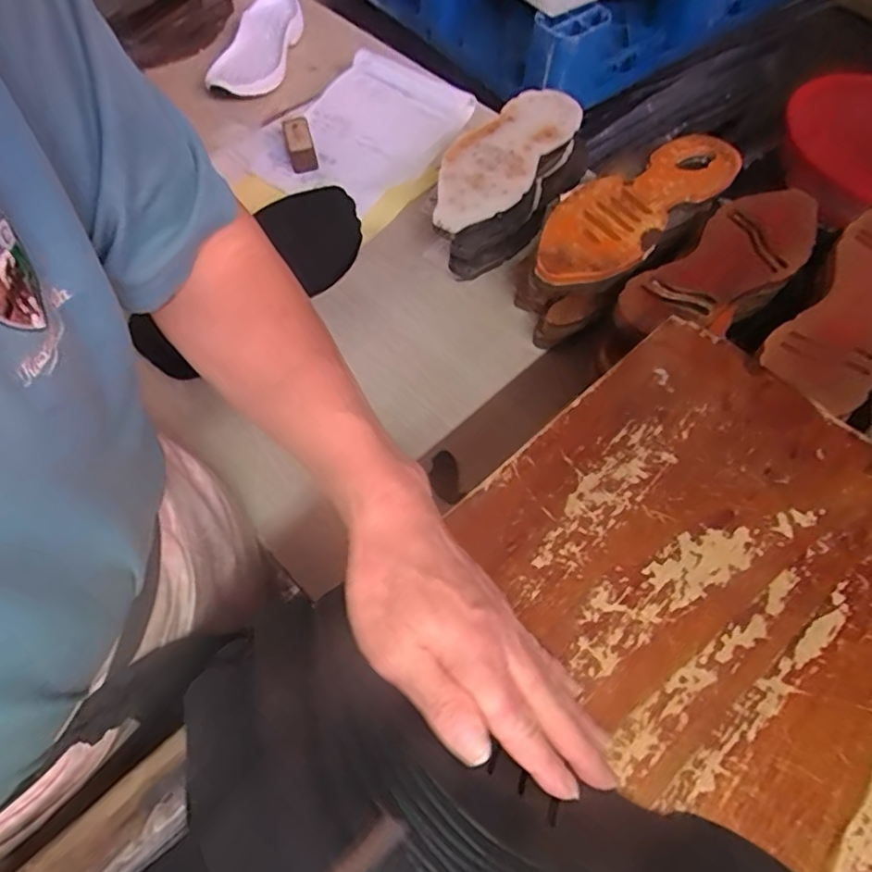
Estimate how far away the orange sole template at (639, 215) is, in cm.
61.7
